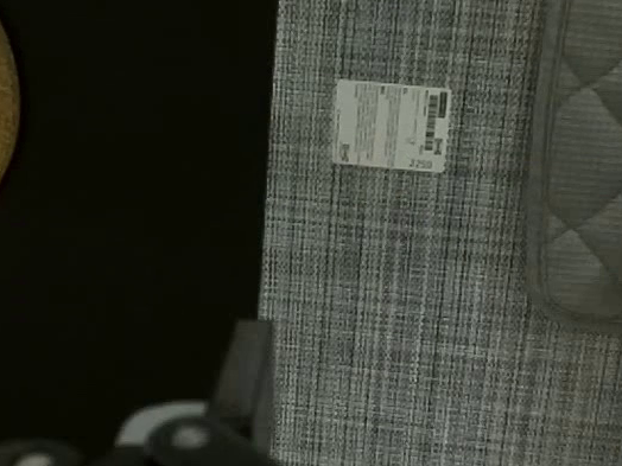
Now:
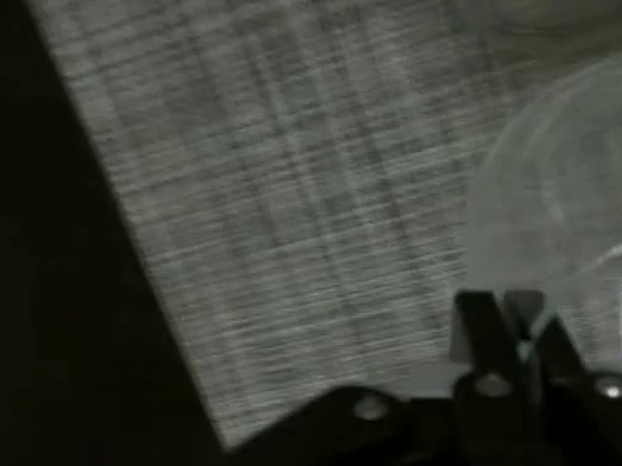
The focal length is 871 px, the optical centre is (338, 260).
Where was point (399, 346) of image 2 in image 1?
[398, 454]
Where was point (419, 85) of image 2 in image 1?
[483, 310]
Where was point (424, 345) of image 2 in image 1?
[415, 459]
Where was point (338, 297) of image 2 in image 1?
[372, 410]
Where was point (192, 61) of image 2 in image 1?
[354, 240]
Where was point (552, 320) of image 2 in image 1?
on the gripper
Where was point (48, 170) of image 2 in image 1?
[223, 262]
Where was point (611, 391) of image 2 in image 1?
on the gripper
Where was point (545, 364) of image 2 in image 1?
on the gripper
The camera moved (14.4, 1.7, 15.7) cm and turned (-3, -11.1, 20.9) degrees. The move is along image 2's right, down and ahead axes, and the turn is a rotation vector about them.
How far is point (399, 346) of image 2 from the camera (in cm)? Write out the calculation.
Same point in image 1: (398, 454)
Lens distortion: small
Corrected for the turn = (398, 454) rotated by (3, 11.1, -20.9) degrees = (627, 348)
Shift in x = 627 - 399 = 228 px
Pixels from centre = 627 - 338 = 289 px
Depth = (focal length × move right - pixels from centre × move ahead) / shift = (871 × 14.4 - 289 × 15.7) / 228 = (12542.4 - 4537.3) / 228 = 8005.1 / 228 = 35.1 cm
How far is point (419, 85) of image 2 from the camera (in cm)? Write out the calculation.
Same point in image 1: (483, 310)
Lens distortion: small
Corrected for the turn = (483, 310) rotated by (3, 11.1, -20.9) degrees = (661, 177)
Shift in x = 661 - 419 = 242 px
Pixels from centre = 661 - 338 = 323 px
Depth = (focal length × move right - pixels from centre × move ahead) / shift = (871 × 14.4 - 323 × 15.7) / 242 = (12542.4 - 5071.1) / 242 = 7471.3 / 242 = 30.9 cm
